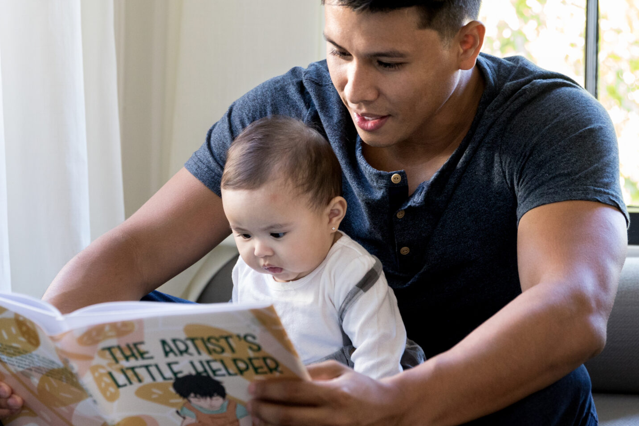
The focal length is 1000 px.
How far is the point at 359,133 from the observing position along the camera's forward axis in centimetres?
151

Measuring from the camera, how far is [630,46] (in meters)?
2.17

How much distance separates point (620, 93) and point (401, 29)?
96cm

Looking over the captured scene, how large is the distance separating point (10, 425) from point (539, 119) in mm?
832

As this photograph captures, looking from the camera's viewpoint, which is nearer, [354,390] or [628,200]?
[354,390]

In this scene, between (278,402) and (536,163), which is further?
(536,163)

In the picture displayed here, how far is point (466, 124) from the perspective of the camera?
5.12 feet

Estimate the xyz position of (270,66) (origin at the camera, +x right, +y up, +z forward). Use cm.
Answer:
(-10, 32, 215)

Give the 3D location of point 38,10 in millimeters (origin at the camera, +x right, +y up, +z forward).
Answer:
(-504, 363, 1773)

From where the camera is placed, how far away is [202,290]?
7.04 ft

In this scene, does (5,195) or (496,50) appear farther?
(496,50)

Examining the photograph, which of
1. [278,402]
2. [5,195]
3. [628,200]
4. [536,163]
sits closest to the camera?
[278,402]

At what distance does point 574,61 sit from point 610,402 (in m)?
0.82

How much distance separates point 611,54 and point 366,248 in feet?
3.05

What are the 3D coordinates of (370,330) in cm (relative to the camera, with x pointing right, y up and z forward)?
(7, -15, 130)

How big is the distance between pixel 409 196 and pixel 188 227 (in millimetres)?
371

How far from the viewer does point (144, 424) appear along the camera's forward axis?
1040 millimetres

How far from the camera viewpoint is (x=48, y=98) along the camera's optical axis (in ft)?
5.87

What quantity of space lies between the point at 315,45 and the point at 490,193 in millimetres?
802

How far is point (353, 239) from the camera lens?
5.16 feet

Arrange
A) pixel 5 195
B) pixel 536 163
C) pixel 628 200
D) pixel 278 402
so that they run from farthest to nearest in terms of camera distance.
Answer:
pixel 628 200, pixel 5 195, pixel 536 163, pixel 278 402

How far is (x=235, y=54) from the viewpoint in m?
2.16

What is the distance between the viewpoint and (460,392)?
43.3 inches
